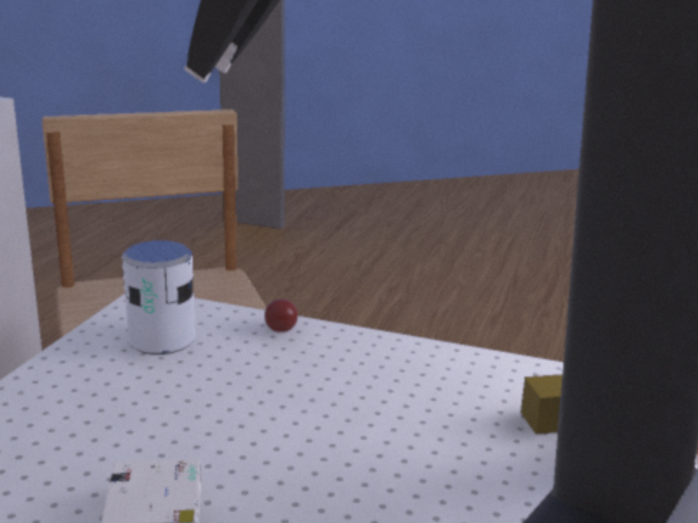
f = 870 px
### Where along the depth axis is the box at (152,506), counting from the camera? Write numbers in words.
six hundred eighty-one millimetres

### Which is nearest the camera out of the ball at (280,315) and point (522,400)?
point (522,400)

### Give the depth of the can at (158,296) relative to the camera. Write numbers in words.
nine hundred thirty-six millimetres

